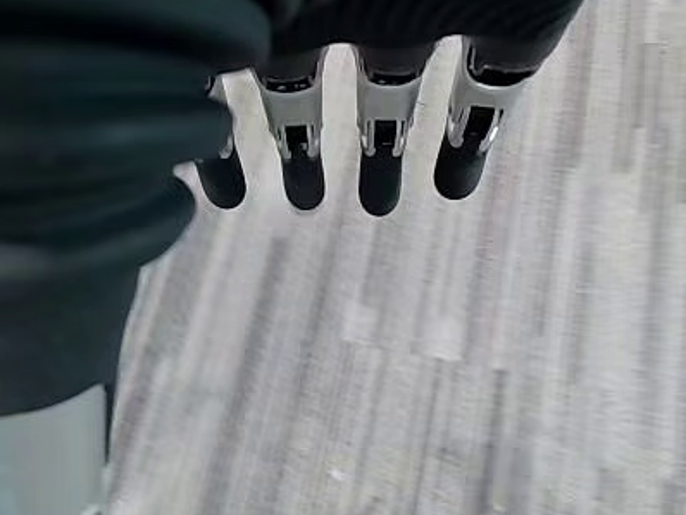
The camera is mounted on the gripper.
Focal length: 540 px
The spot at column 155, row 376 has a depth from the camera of 0.611 metres.
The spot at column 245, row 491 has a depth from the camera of 0.559 metres.
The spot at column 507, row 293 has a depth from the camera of 0.621 metres.
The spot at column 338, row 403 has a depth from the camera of 0.588 metres.
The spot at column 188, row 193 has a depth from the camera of 0.073 metres.
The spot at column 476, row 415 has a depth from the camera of 0.573 metres.
